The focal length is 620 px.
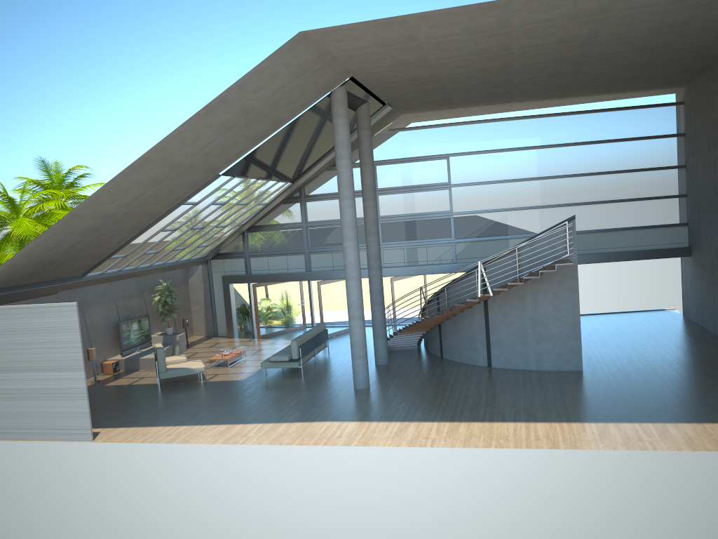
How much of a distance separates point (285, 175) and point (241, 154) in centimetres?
396

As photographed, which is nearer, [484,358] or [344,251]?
[344,251]

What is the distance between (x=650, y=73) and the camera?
16.3 metres

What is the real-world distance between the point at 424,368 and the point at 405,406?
3.11m

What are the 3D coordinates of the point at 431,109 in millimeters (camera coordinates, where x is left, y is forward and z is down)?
(-2254, 19310, -4954)

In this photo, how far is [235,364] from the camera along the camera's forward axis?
18.1m

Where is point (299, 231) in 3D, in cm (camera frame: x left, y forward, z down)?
(206, 2132, -129)

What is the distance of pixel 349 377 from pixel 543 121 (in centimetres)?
1021

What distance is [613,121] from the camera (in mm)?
19278

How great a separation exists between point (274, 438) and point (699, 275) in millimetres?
13822

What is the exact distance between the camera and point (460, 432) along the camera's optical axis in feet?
36.5

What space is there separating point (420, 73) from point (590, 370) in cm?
792

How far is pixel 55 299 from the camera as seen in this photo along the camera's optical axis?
1666 cm

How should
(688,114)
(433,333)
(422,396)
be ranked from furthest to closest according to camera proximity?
1. (688,114)
2. (433,333)
3. (422,396)

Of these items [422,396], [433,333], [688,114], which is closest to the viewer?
[422,396]

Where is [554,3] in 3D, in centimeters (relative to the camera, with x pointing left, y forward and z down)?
(-315, 998, -426)

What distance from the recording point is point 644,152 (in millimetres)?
19300

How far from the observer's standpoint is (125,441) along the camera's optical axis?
12098 millimetres

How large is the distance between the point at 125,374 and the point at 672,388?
14171 millimetres

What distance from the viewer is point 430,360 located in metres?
16.8

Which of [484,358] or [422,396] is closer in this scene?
[422,396]

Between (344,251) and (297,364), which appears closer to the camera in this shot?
(344,251)

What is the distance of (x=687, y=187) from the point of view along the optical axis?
19.1 meters
